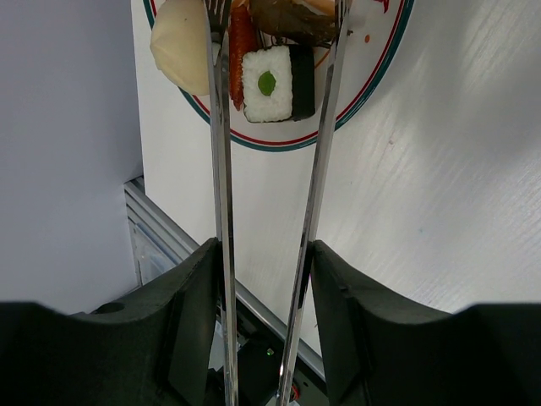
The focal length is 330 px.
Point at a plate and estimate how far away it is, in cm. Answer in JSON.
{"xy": [378, 21], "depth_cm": 15.2}
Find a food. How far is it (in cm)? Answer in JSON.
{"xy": [276, 72], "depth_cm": 18.1}
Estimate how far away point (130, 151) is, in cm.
46.1
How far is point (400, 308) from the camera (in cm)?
7.5
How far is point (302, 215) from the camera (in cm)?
26.4
